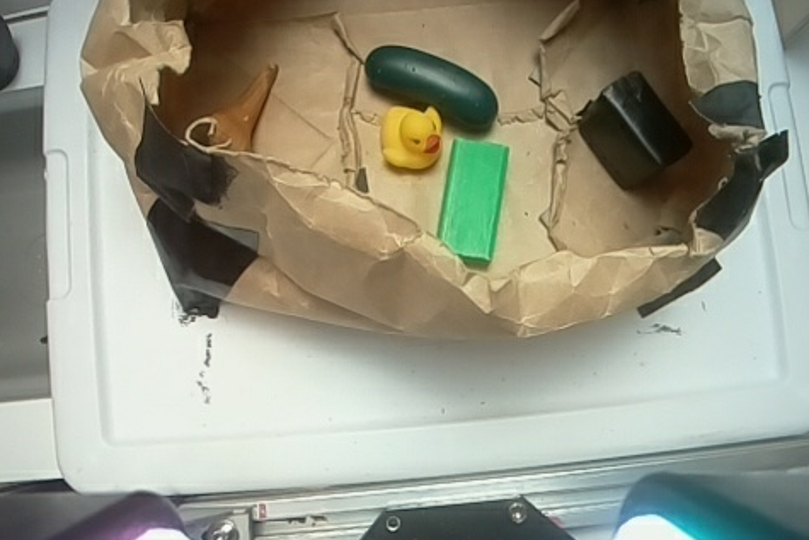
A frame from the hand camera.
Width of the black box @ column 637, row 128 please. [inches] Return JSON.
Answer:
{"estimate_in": 1.7}
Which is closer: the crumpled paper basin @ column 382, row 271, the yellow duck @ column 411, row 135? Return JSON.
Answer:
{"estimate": "crumpled paper basin"}
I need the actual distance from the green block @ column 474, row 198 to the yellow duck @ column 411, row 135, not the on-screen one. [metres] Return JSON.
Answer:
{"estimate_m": 0.045}
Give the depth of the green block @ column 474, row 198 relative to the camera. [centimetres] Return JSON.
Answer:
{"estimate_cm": 28.6}
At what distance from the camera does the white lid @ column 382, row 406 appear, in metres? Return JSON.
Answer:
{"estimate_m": 0.289}
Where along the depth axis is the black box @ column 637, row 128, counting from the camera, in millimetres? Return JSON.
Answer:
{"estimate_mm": 253}
